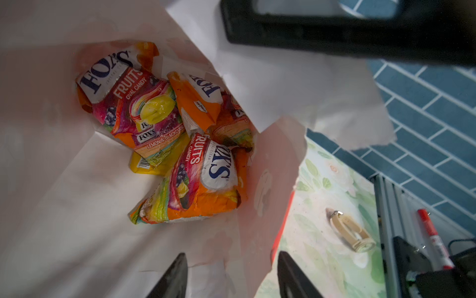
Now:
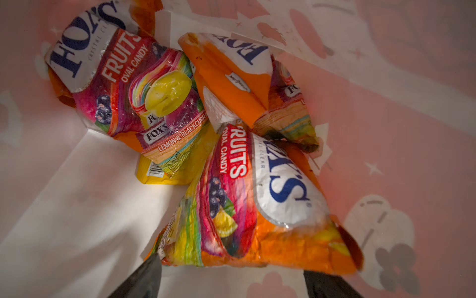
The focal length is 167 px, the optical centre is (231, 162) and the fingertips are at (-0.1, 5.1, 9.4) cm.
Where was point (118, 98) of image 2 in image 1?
[121, 109]
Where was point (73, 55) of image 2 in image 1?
[96, 80]
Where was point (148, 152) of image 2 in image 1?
[139, 149]
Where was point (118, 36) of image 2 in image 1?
[128, 71]
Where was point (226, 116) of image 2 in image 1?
[193, 126]
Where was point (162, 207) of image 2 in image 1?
[146, 189]
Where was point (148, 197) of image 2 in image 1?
[137, 181]
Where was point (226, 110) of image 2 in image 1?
[193, 122]
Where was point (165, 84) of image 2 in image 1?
[156, 102]
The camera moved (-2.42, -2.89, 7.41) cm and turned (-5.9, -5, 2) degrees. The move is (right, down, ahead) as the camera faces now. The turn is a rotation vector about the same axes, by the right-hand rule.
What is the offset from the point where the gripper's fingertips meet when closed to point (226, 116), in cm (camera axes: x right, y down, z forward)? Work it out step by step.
Match in image 1: (193, 126)
Lens distortion: small
Without the rotation = (193, 126) rotated by (5.9, 5, -2) degrees = (206, 109)
Parallax in x = 206 - 226 = -20 px
Pixels from centre = 206 - 231 = -25 px
Depth = (focal length · move right - pixels from centre · move ahead) / parallax = (167 · (-2.42) - (-25) · 7.41) / (-20) = (-404.14 - (-185.25)) / (-20) = -218.89 / (-20) = 10.9 cm
Right of the camera ≈ -0.4 cm
Down from the camera ≈ -2.8 cm
Offset = (right, down, depth) - fingertips = (-0.4, -2.8, 10.9) - (-0.1, 5.1, 9.4) = (-0.3, -7.9, 1.5) cm
Between the fingers? no
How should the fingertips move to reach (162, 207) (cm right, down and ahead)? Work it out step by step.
Match in image 1: (146, 189)
Lens distortion: small
Without the rotation = (146, 189) rotated by (5.9, 5, -2) degrees = (165, 173)
Parallax in y = 173 - 207 = -34 px
Pixels from centre = 173 - 162 = 11 px
Depth = (focal length · move down - pixels from centre · move ahead) / parallax = (167 · (-2.89) - 11 · 7.41) / (-34) = (-482.63 - 81.51) / (-34) = -564.14 / (-34) = 16.6 cm
Right of the camera ≈ -6.9 cm
Down from the camera ≈ 4.1 cm
Offset = (right, down, depth) - fingertips = (-6.9, 4.1, 16.6) - (-0.1, 5.1, 9.4) = (-6.8, -1.0, 7.2) cm
Between the fingers? no
